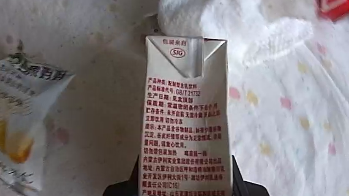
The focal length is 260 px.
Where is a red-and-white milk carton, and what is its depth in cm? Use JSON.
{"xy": [185, 144], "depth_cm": 9.1}
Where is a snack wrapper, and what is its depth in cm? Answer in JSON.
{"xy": [18, 114], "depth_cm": 12.0}
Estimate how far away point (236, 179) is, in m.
0.091
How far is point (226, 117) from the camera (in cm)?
9.6
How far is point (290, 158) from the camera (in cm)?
15.7
